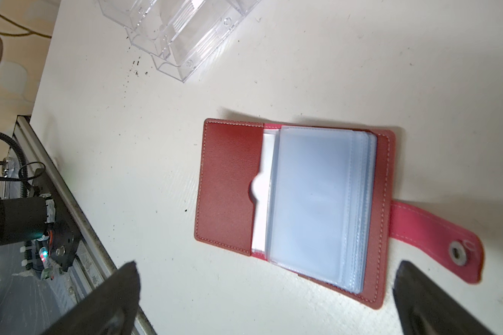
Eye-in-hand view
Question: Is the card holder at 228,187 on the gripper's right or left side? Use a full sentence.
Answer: To grasp the card holder at 228,187, the jaws have to slide left.

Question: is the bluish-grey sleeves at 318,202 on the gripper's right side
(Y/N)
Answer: Y

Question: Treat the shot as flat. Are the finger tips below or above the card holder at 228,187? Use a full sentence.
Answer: The finger tips appear below the card holder at 228,187 in the shot.

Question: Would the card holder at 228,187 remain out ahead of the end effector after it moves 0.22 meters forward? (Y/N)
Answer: N

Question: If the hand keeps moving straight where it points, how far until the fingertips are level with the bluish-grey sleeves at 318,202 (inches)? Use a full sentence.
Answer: Looking down the gripper's axis, the fingertips are behind the bluish-grey sleeves at 318,202 by 3.0 inches.

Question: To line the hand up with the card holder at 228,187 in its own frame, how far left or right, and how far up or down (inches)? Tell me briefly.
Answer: Move 1.2 inches to the left and 1.7 inches down.

